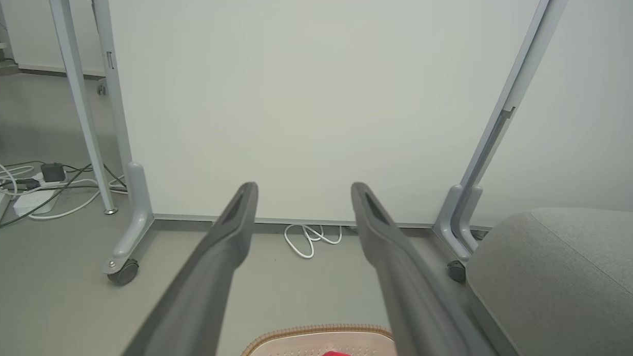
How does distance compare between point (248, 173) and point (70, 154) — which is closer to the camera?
point (248, 173)

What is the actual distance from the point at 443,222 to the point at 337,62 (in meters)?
0.645

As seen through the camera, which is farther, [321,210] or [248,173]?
[321,210]

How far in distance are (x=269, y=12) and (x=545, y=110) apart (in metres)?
0.801

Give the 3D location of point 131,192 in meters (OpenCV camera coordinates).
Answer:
(-0.499, 0.040, 0.660)

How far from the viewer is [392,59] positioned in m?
0.593

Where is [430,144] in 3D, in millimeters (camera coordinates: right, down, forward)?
(327, -95, 724)

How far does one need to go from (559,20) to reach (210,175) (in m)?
0.977

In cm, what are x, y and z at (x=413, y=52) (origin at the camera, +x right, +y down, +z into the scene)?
(23.2, -30.1, 59.1)

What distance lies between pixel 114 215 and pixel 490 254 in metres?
1.077

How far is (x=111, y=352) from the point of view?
471 millimetres

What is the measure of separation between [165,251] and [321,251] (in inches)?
17.93

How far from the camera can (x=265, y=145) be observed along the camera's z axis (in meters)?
0.659

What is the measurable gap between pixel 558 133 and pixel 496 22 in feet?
1.411

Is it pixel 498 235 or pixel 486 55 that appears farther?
pixel 486 55

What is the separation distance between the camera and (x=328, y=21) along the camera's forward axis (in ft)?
1.759

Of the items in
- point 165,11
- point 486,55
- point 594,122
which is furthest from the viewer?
point 594,122

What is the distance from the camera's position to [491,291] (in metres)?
0.546

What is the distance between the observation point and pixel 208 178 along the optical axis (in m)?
0.685

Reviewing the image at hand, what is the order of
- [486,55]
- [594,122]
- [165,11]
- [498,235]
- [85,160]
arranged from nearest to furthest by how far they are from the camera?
1. [165,11]
2. [498,235]
3. [486,55]
4. [594,122]
5. [85,160]

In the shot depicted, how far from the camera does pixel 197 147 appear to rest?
638 millimetres

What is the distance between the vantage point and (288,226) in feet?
2.844

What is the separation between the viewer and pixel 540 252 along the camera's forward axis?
46.3cm
